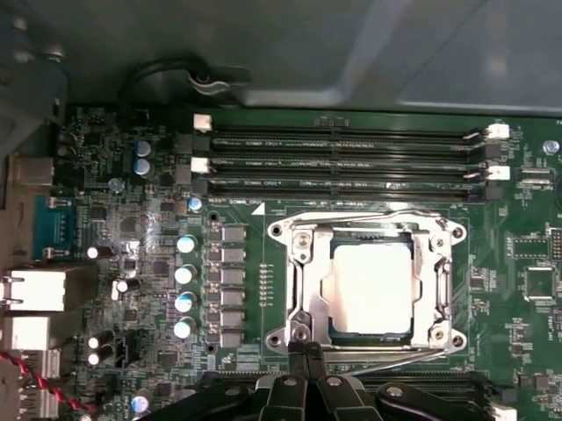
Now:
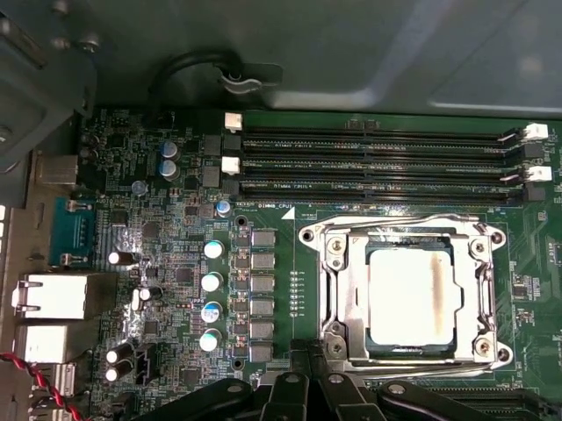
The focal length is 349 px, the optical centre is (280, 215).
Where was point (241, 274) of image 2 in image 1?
[214, 266]
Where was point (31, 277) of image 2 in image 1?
[13, 273]
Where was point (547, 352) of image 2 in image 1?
[499, 338]
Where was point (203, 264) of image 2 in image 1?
[178, 257]
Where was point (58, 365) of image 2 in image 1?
[43, 351]
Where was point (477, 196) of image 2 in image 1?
[440, 192]
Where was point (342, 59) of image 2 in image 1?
[304, 63]
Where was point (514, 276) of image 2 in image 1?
[472, 269]
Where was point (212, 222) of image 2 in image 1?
[185, 217]
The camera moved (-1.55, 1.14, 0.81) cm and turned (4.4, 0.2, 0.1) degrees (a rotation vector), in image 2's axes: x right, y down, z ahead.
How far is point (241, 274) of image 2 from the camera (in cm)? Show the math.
Match in image 1: (214, 266)
Lens distortion: small
Corrected for the turn = (214, 266) rotated by (-4.4, -0.2, -0.1) degrees = (212, 294)
Shift in x = 212 − 241 = -29 px
Pixels from centre = 212 − 280 = -68 px
Depth = (focal length × move right − pixels from centre × move ahead) ÷ shift = (349 × (-1.55) − (-68) × 0.81) ÷ (-29) = (-540.95 − (-55.08)) ÷ (-29) = -485.87 ÷ (-29) = 16.8 cm
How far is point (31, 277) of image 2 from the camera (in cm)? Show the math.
Match in image 1: (13, 273)
Lens distortion: small
Corrected for the turn = (13, 273) rotated by (-4.4, -0.2, -0.1) degrees = (7, 302)
Shift in y = 302 − 277 = 25 px
Pixels from centre = 302 − 215 = 87 px
Depth = (focal length × move down − pixels from centre × move ahead) ÷ shift = (349 × 1.14 − 87 × 0.81) ÷ 25 = (397.86 − 70.47) ÷ 25 = 327.39 ÷ 25 = 13.1 cm
